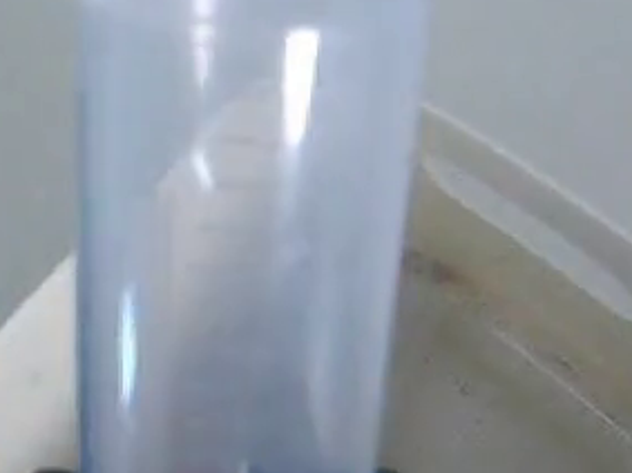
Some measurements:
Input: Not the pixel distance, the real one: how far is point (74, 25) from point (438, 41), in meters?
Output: 0.188 m
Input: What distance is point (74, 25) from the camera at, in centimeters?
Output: 55.3 cm
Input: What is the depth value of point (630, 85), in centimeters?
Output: 45.4 cm
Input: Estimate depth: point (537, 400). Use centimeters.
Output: 41.2 cm
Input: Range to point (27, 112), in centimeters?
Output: 53.9 cm
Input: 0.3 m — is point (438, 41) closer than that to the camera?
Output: no
